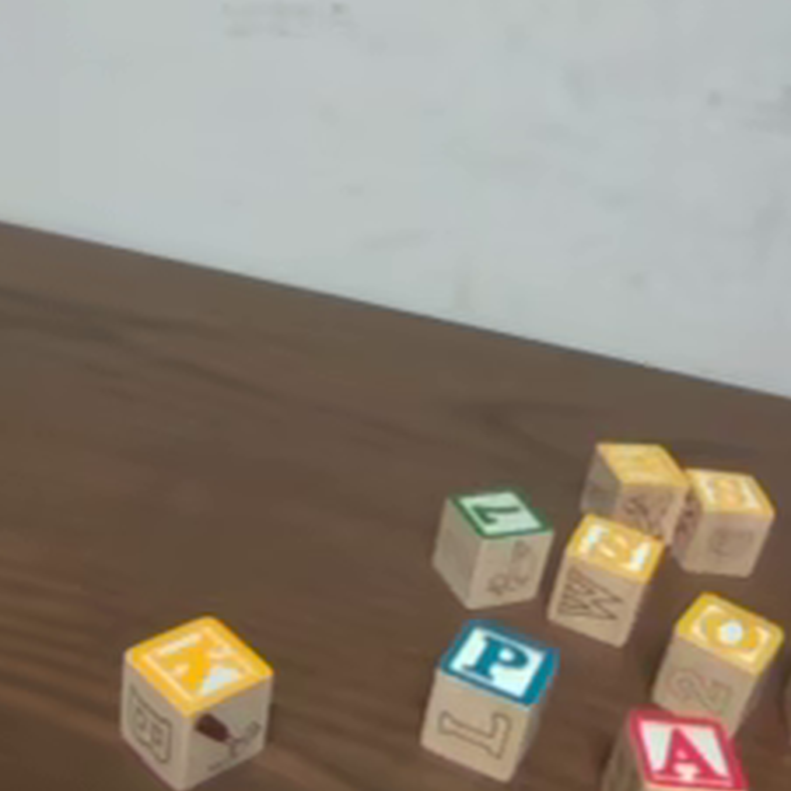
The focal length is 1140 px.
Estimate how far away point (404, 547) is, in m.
0.43
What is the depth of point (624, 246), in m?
0.59
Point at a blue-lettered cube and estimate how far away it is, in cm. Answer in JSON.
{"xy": [495, 673], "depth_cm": 33.1}
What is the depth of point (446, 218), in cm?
60.2
